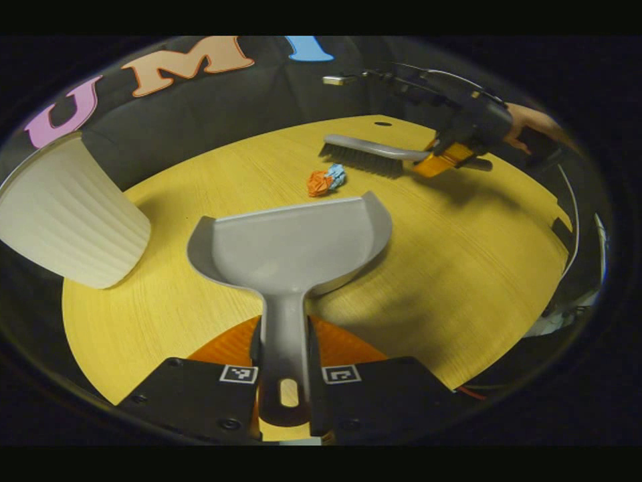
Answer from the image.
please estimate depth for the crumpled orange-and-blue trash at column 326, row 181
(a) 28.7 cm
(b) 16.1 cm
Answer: a
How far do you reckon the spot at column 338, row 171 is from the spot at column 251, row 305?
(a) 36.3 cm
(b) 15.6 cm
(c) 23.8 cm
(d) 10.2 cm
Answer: c
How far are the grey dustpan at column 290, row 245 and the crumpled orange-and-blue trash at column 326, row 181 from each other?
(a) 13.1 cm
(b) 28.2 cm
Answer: a
